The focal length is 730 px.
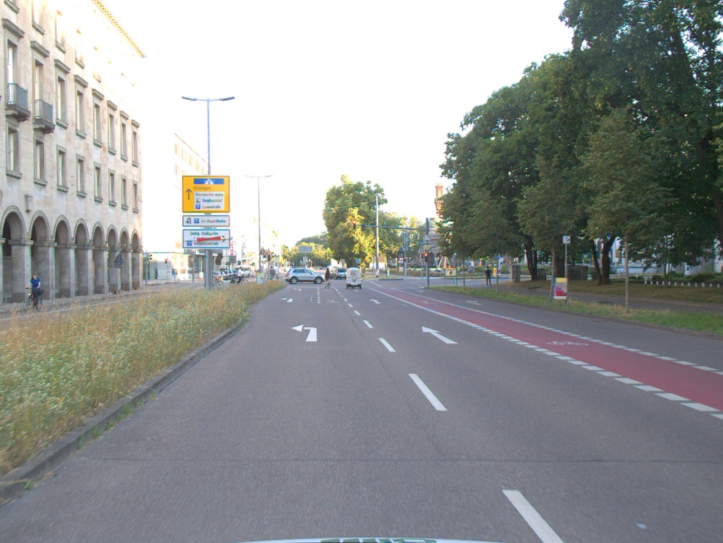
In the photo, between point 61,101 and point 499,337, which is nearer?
point 499,337

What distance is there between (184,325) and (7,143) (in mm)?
28866

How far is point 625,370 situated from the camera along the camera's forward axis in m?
11.4

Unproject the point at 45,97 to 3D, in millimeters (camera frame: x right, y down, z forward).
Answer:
(-18347, -9656, 41823)

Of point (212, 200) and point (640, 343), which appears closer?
point (640, 343)

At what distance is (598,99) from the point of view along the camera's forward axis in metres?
28.7

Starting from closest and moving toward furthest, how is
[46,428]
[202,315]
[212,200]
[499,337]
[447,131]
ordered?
[46,428]
[202,315]
[499,337]
[212,200]
[447,131]

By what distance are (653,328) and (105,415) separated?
1686 centimetres

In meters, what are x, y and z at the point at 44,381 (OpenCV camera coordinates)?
(-2.95, 0.97, 6.69)

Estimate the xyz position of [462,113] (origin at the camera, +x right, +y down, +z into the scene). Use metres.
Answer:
(7.86, -11.66, 56.89)

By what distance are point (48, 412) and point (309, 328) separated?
12.7 metres

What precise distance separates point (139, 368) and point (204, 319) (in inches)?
215

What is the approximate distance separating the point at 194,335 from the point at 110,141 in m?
47.7

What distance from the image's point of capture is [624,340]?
16714 millimetres

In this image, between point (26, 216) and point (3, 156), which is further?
point (26, 216)

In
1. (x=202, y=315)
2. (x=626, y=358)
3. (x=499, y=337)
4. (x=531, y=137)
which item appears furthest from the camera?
(x=531, y=137)

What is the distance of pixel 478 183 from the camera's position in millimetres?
49899

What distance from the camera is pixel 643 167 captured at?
27.0m

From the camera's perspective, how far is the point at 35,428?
223 inches

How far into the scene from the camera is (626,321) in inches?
881

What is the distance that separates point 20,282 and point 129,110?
25669 millimetres

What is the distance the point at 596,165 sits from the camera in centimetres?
2617

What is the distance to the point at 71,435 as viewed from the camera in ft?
19.7
